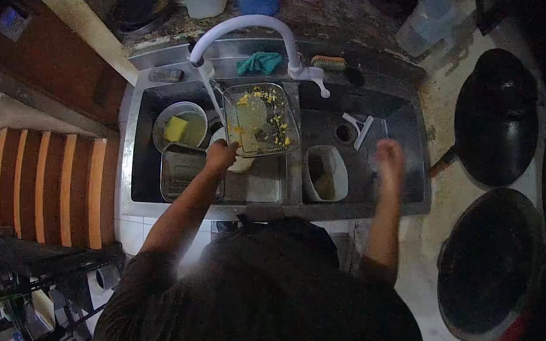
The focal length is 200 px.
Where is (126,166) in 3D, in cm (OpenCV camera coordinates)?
(-49.8, -2.3, 54.8)

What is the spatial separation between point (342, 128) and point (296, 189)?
0.432 m

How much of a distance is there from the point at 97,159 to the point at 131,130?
1077 millimetres

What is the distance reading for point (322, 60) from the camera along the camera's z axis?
0.621 meters

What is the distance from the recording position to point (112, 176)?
1329 millimetres

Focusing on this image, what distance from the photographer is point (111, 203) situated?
4.195ft

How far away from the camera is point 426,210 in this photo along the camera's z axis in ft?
2.072

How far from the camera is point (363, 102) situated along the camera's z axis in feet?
2.537

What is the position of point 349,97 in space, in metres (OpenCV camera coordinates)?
(0.334, -0.317, 0.785)

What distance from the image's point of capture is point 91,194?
3.625 feet

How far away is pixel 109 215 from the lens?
123.9cm

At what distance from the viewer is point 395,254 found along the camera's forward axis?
1.270 ft

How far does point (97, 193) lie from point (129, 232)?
0.440m

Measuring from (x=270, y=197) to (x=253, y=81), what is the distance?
44.5cm

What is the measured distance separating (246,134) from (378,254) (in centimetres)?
50.8

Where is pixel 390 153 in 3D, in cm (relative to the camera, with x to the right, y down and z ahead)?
(28.8, -4.5, 42.8)

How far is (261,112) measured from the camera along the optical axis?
2.201 ft
